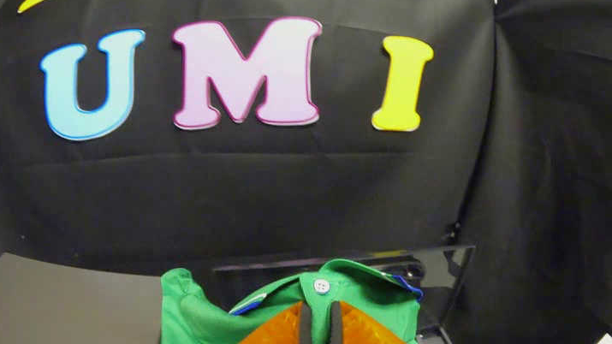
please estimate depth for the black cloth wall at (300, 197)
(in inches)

29.5 in

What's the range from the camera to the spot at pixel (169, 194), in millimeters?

677 mm

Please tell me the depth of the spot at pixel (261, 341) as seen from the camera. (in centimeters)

9.4 cm

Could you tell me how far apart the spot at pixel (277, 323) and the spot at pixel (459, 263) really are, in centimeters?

37.3 cm

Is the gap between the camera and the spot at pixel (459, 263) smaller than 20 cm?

no

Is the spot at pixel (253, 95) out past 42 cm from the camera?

yes

